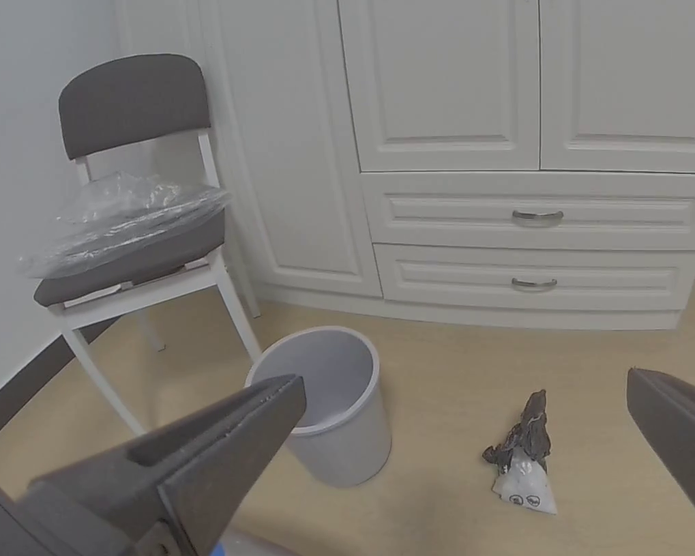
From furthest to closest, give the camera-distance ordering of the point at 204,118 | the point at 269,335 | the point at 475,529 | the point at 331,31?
1. the point at 269,335
2. the point at 204,118
3. the point at 331,31
4. the point at 475,529

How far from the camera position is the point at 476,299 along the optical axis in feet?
2.84

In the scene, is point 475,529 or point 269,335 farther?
point 269,335

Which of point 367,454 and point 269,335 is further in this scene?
point 269,335

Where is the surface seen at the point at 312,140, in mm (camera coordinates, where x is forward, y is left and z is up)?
(803, 93, 312)

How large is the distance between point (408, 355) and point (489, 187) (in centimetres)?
47.3

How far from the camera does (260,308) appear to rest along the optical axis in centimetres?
122.4

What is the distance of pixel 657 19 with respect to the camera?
341 millimetres

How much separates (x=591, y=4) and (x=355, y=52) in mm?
472

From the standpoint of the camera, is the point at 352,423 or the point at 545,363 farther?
the point at 545,363

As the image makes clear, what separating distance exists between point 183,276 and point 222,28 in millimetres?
584

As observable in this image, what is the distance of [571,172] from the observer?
1.889 feet

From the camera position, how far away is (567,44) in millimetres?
450

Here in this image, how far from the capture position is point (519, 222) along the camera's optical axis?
26.96 inches

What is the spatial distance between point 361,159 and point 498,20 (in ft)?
1.36

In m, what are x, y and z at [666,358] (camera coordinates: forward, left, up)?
(0.628, -0.732, -0.238)

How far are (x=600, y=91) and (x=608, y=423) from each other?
66.9cm

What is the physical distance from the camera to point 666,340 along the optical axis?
664 millimetres

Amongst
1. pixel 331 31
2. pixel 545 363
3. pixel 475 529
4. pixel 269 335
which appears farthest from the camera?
pixel 269 335

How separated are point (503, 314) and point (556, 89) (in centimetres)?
57.4

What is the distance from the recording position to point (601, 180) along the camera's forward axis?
0.55 m

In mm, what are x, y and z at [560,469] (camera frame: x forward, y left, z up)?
(554, -362, -378)

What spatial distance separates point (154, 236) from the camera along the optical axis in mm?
627
